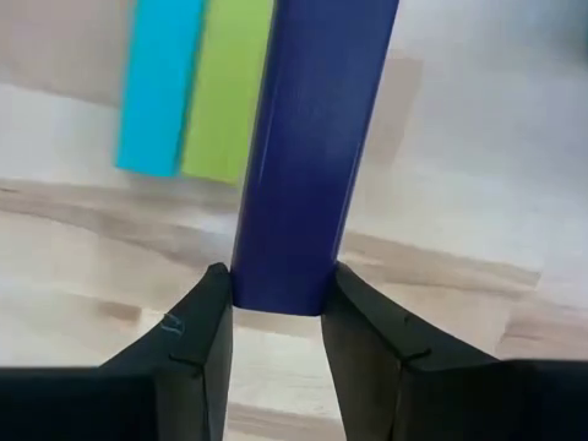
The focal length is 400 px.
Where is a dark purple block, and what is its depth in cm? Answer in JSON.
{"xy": [330, 32], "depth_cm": 7.8}
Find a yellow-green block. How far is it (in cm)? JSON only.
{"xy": [238, 22], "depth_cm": 14.3}
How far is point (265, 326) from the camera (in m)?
0.192
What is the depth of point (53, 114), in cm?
16.6
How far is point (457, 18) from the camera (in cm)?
15.4
